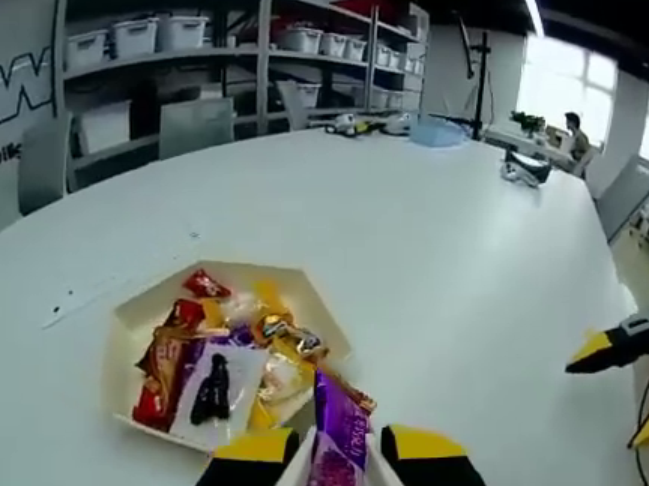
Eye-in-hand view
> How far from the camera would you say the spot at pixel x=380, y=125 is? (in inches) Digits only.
50.0
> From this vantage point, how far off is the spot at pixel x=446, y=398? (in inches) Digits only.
8.6
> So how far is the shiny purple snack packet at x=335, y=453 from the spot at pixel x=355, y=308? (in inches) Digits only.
8.4
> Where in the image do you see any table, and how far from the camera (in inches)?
x=479, y=260, 16.3 in
